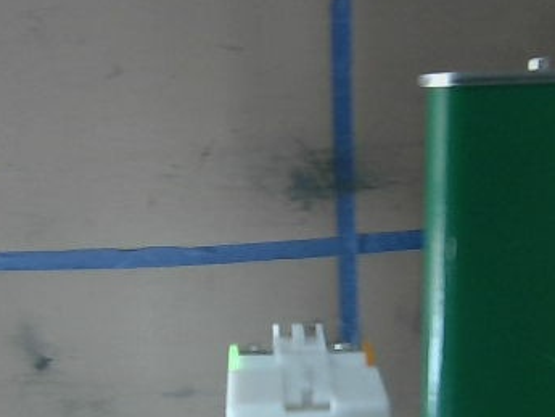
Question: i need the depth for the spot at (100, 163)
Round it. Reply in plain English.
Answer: The camera is separated from the spot at (100, 163) by 38 centimetres.

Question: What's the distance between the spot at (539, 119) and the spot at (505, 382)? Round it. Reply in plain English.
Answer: The direct distance between the spot at (539, 119) and the spot at (505, 382) works out to 11 centimetres.

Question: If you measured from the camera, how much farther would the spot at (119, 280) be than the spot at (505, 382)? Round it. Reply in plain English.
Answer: From the camera, the spot at (119, 280) is more distant than the spot at (505, 382) by 7 centimetres.

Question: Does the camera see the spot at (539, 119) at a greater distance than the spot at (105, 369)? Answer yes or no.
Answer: No

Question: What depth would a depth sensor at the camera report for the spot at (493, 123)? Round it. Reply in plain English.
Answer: The spot at (493, 123) is at a depth of 31 centimetres.

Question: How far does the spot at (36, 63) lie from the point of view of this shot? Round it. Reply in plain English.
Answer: In camera coordinates, the spot at (36, 63) has a depth of 37 centimetres.

